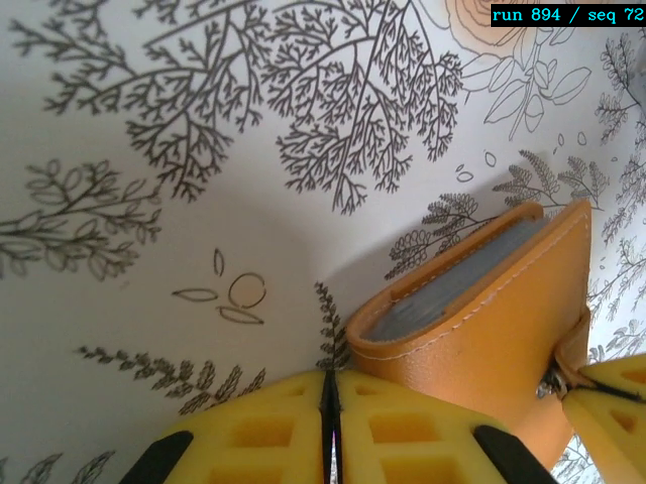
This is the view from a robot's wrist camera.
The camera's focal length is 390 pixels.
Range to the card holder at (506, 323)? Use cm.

9.4

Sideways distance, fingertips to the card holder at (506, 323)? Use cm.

right by 4.1

